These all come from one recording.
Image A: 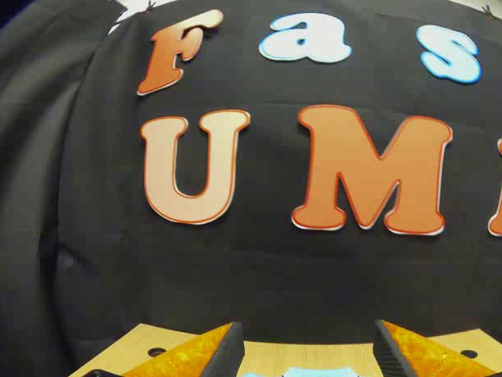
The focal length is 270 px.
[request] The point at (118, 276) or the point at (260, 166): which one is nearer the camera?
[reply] point at (260, 166)
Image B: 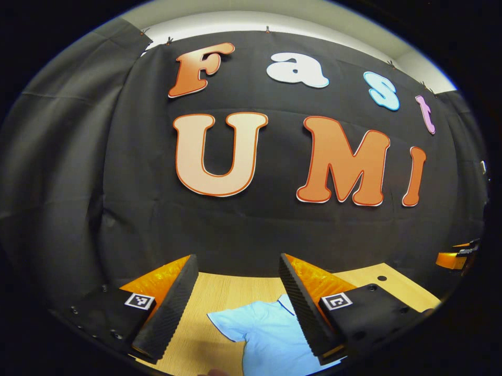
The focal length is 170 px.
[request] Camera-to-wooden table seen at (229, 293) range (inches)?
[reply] 19.0
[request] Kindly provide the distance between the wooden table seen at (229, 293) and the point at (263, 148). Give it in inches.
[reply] 22.7
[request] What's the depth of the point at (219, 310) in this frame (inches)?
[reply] 14.9
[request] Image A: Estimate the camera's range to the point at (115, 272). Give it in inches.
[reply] 28.1
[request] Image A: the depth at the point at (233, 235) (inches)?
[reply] 24.9
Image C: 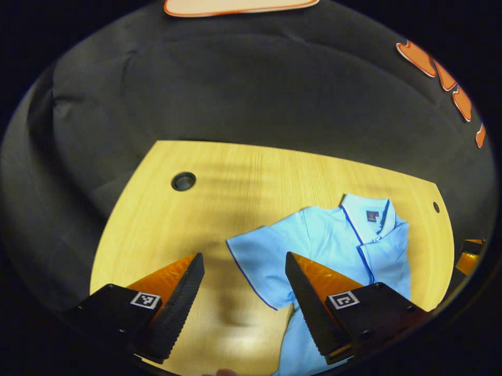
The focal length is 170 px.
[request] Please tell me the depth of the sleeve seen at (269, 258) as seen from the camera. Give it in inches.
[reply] 9.7
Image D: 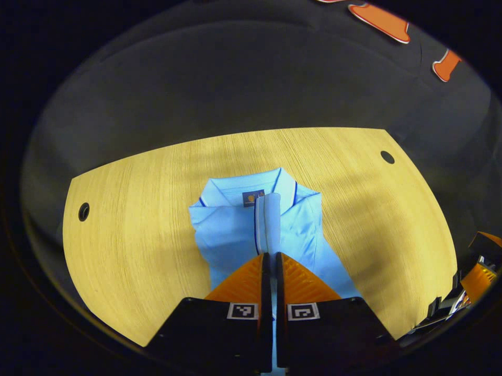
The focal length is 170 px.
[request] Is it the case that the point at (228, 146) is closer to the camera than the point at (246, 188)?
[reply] Nope
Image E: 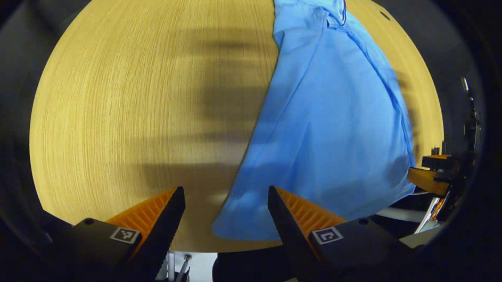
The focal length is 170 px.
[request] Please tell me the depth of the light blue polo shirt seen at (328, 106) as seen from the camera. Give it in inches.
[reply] 8.1
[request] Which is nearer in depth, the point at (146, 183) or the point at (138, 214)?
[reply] point at (138, 214)
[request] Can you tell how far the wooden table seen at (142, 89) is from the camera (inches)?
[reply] 6.4
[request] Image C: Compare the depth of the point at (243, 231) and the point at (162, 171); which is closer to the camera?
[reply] point at (243, 231)
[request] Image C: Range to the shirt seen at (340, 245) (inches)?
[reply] 10.3
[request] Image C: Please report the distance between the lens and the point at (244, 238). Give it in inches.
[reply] 10.6
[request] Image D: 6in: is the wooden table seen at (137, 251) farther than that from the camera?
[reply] Yep
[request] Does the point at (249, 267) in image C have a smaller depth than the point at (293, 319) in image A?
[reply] Yep
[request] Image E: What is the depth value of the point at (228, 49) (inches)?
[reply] 7.3
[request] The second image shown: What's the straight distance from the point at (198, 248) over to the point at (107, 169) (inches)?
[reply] 19.4
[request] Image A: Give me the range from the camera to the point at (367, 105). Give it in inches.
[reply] 21.6
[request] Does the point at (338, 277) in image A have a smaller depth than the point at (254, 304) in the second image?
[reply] Nope
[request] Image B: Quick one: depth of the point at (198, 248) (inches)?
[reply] 23.3
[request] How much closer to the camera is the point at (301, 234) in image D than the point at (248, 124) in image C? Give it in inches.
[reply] 3.4
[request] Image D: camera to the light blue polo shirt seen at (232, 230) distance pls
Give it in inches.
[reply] 10.4
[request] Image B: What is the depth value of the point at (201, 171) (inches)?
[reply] 21.4
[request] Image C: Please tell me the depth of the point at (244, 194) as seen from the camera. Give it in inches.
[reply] 13.0
